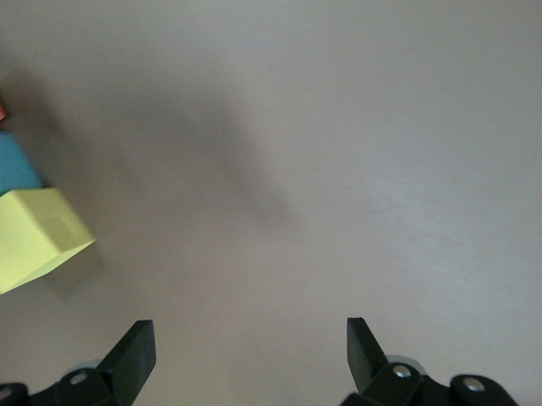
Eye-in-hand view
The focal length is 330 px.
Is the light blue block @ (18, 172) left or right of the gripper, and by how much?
Measured sideways from the fingers, the position of the light blue block @ (18, 172) is 21.7 cm left.

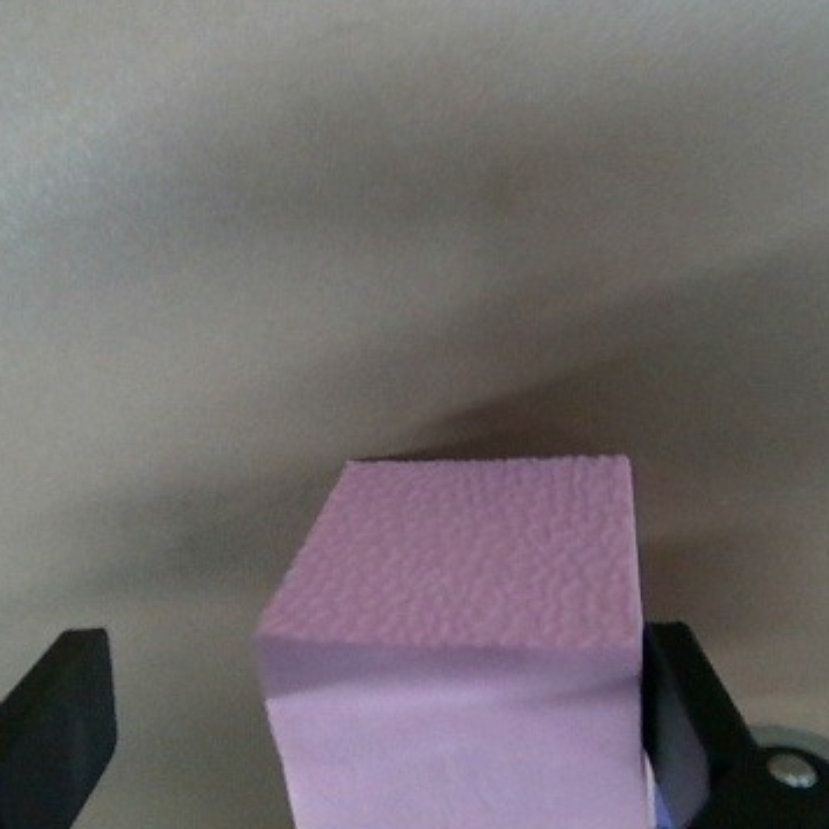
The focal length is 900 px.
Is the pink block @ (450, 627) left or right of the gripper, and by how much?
Measured sideways from the fingers, the position of the pink block @ (450, 627) is 1.2 cm right.

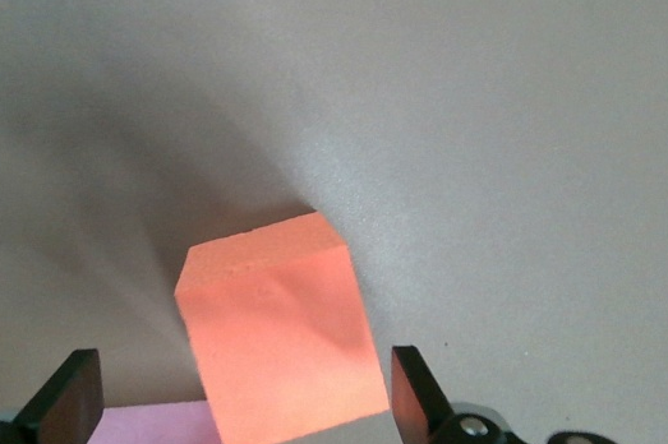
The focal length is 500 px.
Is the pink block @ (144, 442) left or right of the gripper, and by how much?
Measured sideways from the fingers, the position of the pink block @ (144, 442) is 4.9 cm left.

